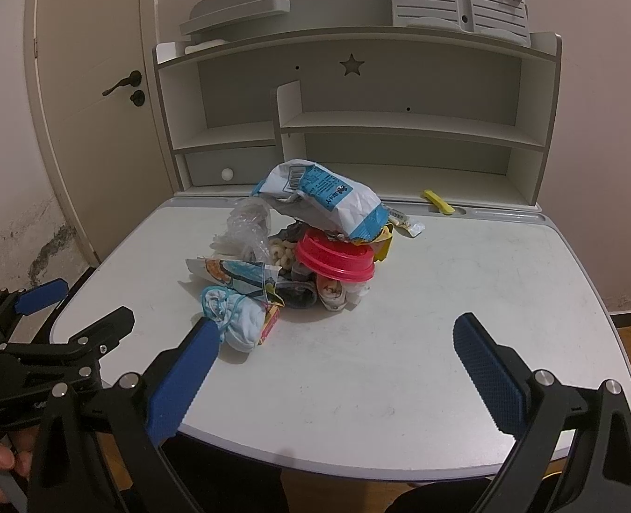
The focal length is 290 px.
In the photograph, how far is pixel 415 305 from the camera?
302 millimetres

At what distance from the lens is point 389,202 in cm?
48.0

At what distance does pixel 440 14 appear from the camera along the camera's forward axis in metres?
0.32

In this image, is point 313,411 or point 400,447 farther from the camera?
point 313,411

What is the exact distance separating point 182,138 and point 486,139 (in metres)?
0.62

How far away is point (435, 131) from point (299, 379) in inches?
16.24

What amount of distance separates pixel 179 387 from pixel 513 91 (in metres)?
0.69

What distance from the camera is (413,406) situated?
213 mm

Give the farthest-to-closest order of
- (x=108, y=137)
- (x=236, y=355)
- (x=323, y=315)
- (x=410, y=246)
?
(x=108, y=137)
(x=410, y=246)
(x=323, y=315)
(x=236, y=355)

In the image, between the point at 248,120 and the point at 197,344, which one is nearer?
the point at 197,344

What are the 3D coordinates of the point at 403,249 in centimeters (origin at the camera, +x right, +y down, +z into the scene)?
(11.9, -1.0, 37.9)

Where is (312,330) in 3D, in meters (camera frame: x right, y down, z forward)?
(-0.003, 0.077, 0.292)

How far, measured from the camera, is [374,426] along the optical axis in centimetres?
20.4

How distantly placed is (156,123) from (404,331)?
0.84m

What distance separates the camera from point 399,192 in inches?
19.78

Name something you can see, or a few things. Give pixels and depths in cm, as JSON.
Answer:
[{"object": "lid", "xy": [335, 256], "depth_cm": 26.6}, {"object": "small wrapper", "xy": [408, 224], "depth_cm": 40.6}, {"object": "bag", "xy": [321, 205], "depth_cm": 27.4}]

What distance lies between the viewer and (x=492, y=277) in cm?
31.5

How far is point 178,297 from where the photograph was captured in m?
0.34
